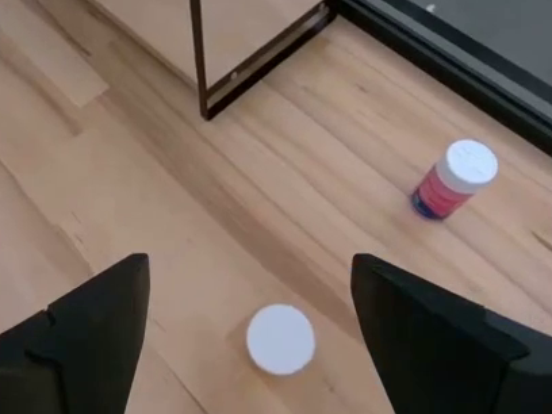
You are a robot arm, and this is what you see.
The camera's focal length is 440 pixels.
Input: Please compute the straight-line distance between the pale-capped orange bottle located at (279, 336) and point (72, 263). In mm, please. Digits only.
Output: 196
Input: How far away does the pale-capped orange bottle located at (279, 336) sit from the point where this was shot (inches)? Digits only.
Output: 11.8
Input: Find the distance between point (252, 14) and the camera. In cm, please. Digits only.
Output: 44.4
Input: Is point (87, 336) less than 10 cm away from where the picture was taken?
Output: yes
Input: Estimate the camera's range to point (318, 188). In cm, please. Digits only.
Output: 42.1
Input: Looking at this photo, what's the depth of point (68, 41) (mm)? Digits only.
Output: 469
